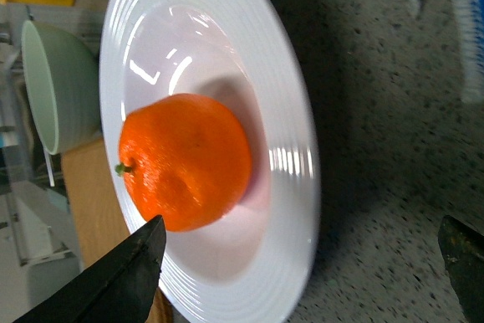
[INFO] required jaw opening for the orange: 0.065 metres.
[INFO] range the orange at pixel (185, 168) to the plate at pixel (192, 26): 0.081 metres.
